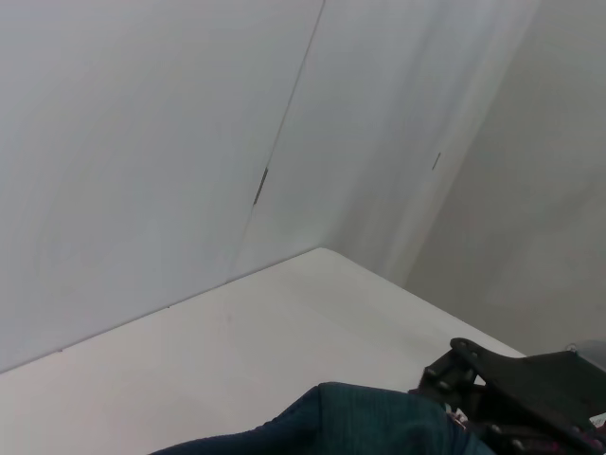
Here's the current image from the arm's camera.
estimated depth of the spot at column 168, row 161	0.46 m
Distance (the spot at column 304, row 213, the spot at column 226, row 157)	0.24 m
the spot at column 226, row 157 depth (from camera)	0.53 m
